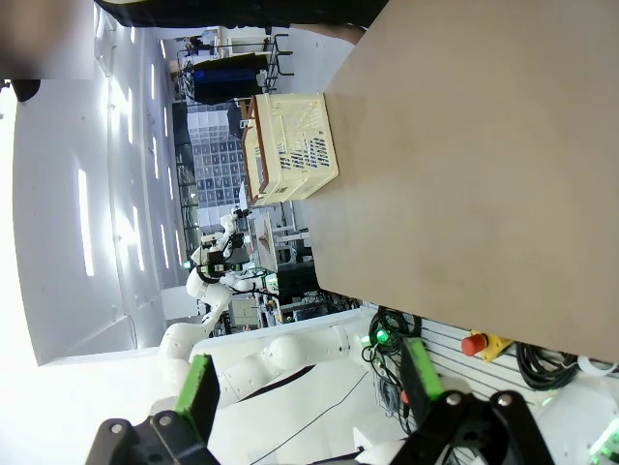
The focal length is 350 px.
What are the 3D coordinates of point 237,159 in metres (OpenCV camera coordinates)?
(-1.305, -1.386, 5.814)

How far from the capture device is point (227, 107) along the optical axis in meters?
5.816

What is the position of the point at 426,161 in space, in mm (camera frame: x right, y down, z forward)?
(193, -134, 564)

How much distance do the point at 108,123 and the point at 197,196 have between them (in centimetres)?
227.9

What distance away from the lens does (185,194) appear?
5.743 metres

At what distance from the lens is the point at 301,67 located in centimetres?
397.1

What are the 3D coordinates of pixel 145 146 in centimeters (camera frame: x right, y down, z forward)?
(-259.2, -143.7, 483.8)

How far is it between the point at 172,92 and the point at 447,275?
672.1 centimetres

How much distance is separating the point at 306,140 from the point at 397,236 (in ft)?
1.363

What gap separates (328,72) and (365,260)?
9.400 ft

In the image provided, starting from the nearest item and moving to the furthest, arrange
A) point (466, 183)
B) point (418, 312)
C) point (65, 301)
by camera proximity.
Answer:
point (466, 183) < point (418, 312) < point (65, 301)

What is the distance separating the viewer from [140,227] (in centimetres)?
448.6

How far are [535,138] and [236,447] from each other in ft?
5.587

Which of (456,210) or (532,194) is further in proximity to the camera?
(456,210)

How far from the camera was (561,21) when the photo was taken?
250 mm

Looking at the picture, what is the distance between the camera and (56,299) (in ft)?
7.787

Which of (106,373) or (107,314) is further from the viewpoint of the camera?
(107,314)

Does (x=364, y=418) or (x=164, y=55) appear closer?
(x=364, y=418)

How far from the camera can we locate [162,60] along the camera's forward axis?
572.8 cm

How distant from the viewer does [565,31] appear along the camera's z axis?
250 millimetres

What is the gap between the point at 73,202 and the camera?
2.846m

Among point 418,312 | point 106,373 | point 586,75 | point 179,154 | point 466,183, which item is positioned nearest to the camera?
point 586,75

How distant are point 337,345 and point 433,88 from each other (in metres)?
0.835
